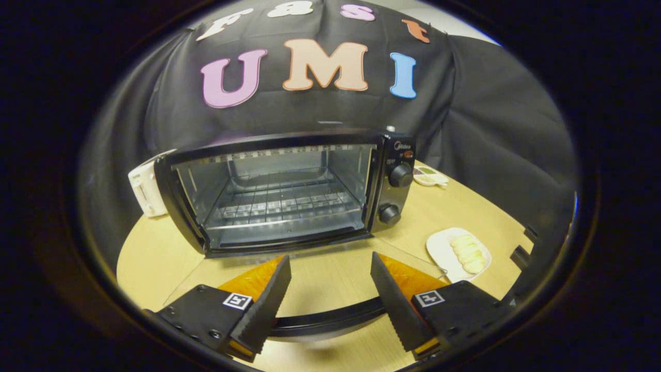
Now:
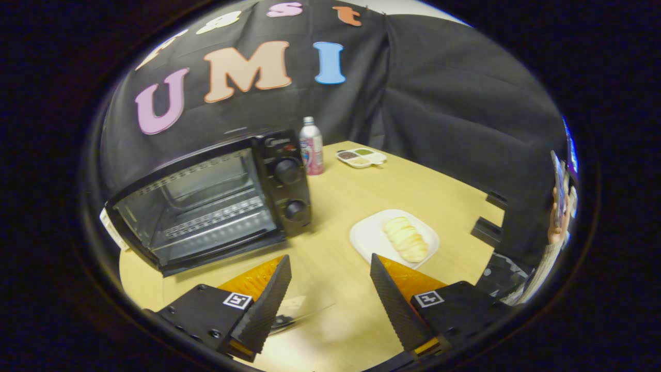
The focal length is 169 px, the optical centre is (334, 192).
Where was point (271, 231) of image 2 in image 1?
[357, 230]
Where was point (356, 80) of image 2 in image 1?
[425, 98]
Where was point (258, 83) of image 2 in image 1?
[337, 82]
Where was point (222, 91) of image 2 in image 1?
[302, 82]
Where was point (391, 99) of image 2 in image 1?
[452, 122]
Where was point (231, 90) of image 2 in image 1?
[310, 82]
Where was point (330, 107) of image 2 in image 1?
[399, 120]
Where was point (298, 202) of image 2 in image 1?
[394, 207]
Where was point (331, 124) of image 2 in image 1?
hidden
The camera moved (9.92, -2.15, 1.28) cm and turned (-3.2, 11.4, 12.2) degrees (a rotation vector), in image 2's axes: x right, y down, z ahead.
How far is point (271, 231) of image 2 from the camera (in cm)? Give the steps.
In image 1: (357, 230)
Lens distortion: too large to triangulate
Estimated depth ≈ 25.4 cm
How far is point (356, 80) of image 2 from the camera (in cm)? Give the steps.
In image 1: (425, 98)
Lens distortion: too large to triangulate
Estimated depth ≈ 67.5 cm
